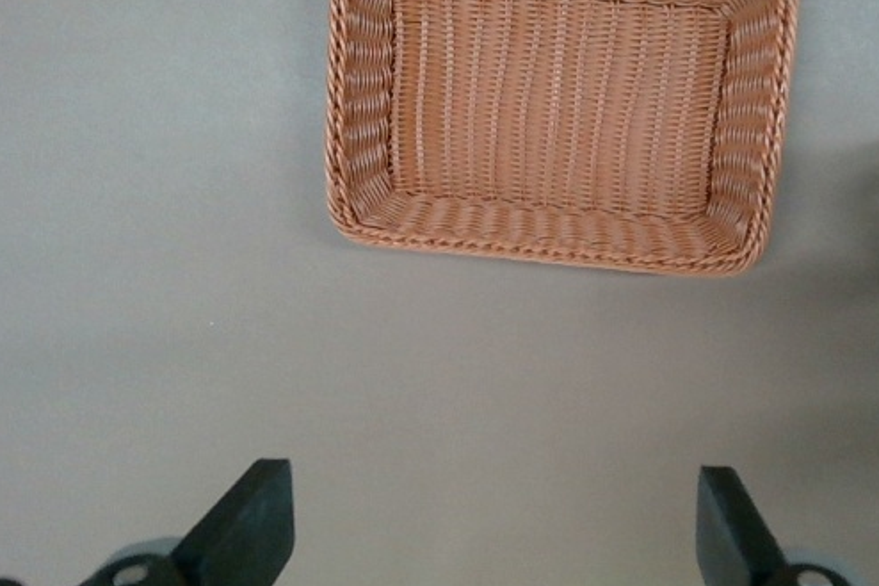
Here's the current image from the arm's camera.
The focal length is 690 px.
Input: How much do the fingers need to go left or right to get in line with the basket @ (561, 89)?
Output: right: 1.0 inches
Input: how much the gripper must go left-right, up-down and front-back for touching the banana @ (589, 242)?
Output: no banana visible
